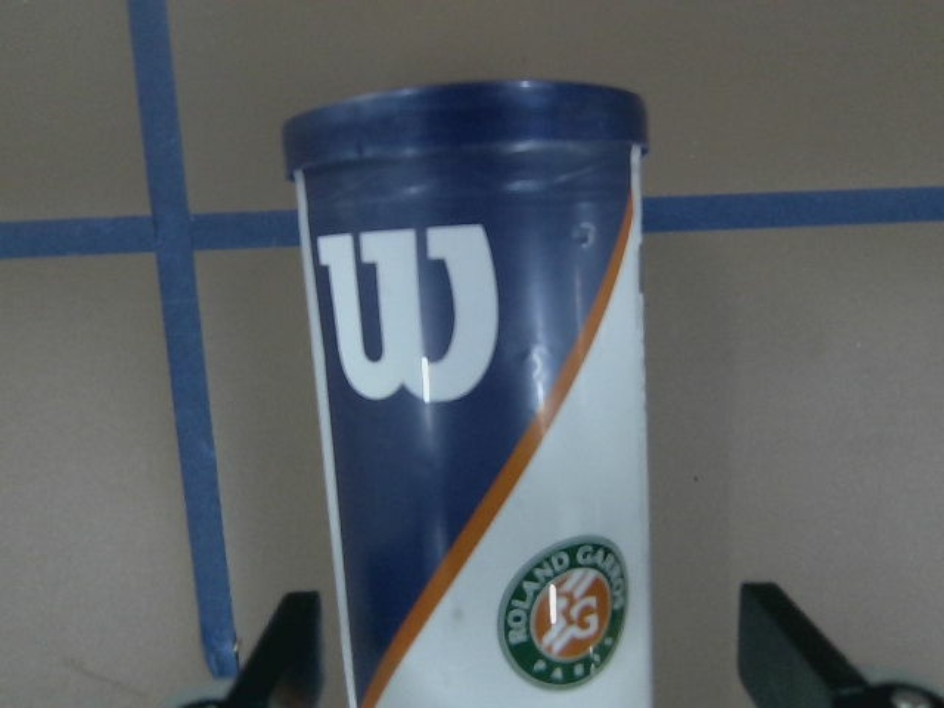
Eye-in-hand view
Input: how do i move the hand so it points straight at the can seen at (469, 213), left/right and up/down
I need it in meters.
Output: You'd go 0.013 meters to the left and 0.086 meters up.
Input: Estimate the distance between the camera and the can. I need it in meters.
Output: The camera is 0.116 meters from the can.
